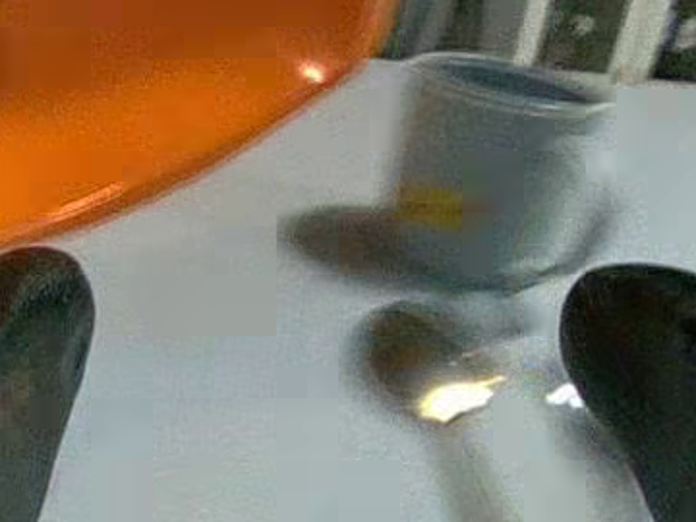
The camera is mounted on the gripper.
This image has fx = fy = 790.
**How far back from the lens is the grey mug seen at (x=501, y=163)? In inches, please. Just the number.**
11.9

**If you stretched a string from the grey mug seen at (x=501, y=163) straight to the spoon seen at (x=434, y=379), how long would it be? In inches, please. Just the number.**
3.6

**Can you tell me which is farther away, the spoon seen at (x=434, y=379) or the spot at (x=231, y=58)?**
spoon seen at (x=434, y=379)

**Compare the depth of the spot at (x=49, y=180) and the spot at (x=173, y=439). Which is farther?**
spot at (x=173, y=439)

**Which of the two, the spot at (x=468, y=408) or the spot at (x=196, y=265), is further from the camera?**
spot at (x=196, y=265)

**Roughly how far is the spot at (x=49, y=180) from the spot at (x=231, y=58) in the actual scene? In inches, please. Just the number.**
1.9

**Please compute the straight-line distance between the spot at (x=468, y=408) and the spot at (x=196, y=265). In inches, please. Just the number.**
4.8

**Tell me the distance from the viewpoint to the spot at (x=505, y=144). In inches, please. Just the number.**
11.7

